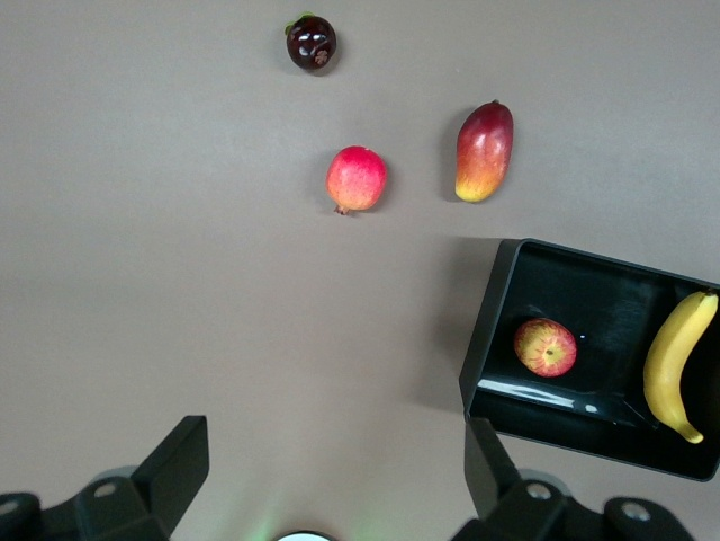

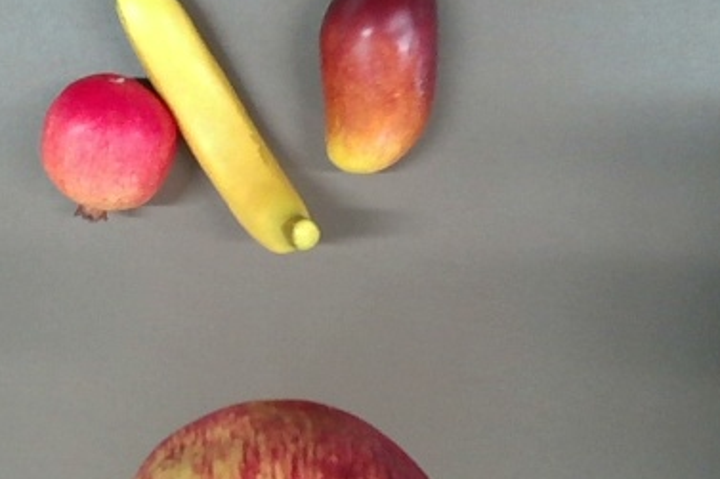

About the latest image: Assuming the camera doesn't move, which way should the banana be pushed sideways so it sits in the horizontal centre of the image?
Right

